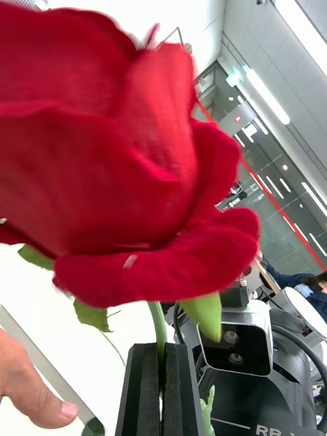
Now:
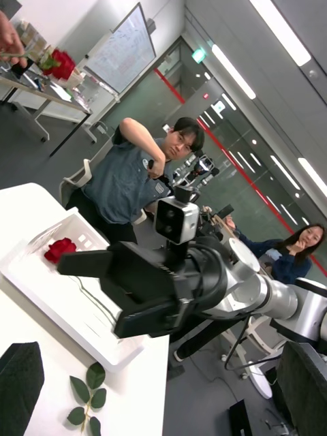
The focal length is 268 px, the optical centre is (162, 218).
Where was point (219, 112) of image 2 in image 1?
[250, 136]
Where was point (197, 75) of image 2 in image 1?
[230, 99]
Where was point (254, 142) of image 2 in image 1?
[285, 167]
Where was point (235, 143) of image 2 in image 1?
[265, 167]
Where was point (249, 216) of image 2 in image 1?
[275, 244]
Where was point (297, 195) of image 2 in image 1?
out of view
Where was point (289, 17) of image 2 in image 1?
out of view
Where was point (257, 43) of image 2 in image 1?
[295, 69]
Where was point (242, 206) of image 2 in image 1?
[268, 232]
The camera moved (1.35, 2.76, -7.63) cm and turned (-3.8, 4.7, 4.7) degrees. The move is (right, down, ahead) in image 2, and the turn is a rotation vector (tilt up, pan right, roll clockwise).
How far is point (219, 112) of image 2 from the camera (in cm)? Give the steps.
Same point in image 1: (250, 136)
Lens distortion: small
Corrected for the turn = (250, 136) rotated by (3.8, -4.7, -4.7) degrees = (220, 112)
Shift in x = 220 - 219 = 1 px, too small to triangulate
Estimated depth: about 493.1 cm
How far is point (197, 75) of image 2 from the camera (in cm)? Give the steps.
Same point in image 1: (230, 99)
Lens distortion: small
Corrected for the turn = (230, 99) rotated by (3.8, -4.7, -4.7) degrees = (198, 75)
Shift in x = 198 - 197 = 1 px, too small to triangulate
Estimated depth: about 509.9 cm
